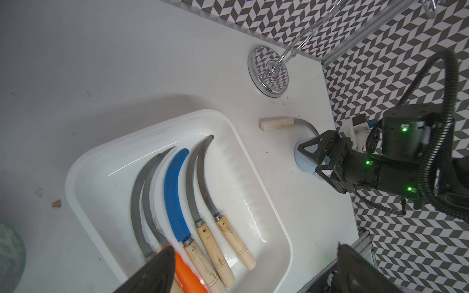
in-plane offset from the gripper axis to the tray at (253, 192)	1.8 centimetres to the right; 15.5 centimetres down
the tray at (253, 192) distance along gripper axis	23.8 centimetres
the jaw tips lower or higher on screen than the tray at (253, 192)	lower
